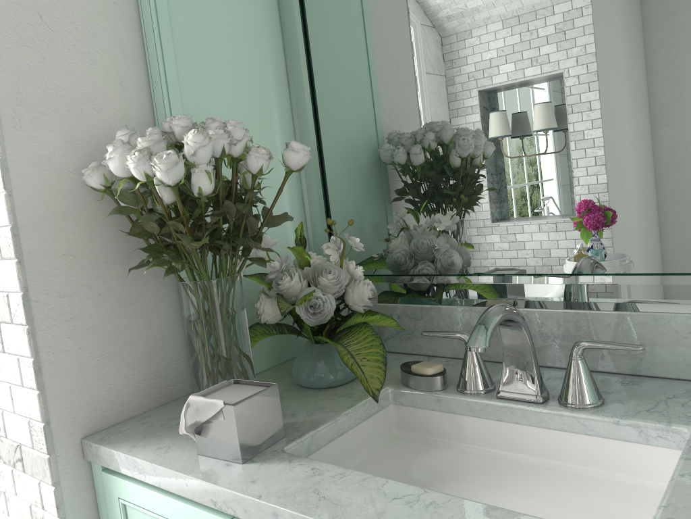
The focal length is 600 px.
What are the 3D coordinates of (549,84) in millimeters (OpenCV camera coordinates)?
(434, -317, 1271)

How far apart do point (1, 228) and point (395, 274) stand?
0.92 meters

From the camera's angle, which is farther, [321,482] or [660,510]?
[321,482]

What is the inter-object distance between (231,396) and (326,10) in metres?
1.05

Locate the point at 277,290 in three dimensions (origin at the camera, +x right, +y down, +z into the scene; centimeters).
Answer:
(-15, 13, 136)

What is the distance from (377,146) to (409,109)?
0.44ft

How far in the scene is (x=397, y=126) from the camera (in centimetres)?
152

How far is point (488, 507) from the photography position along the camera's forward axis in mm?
815

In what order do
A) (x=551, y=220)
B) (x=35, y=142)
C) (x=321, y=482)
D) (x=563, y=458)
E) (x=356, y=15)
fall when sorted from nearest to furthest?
1. (x=321, y=482)
2. (x=563, y=458)
3. (x=35, y=142)
4. (x=551, y=220)
5. (x=356, y=15)

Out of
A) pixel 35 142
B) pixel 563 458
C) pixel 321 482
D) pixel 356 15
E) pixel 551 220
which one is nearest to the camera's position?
pixel 321 482

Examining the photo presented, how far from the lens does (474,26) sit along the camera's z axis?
1.36 meters

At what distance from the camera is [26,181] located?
3.93 ft

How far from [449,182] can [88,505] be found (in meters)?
1.08

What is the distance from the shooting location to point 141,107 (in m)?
1.41

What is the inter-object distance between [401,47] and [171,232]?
0.75 metres

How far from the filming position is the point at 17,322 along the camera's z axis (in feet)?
3.96

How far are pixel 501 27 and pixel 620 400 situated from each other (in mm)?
811

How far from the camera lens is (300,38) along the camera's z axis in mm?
1663

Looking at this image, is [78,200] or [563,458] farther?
[78,200]

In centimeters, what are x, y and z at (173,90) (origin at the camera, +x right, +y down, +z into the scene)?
(-40, -34, 141)

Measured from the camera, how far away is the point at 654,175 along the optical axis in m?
1.17

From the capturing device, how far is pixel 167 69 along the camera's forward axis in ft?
4.57
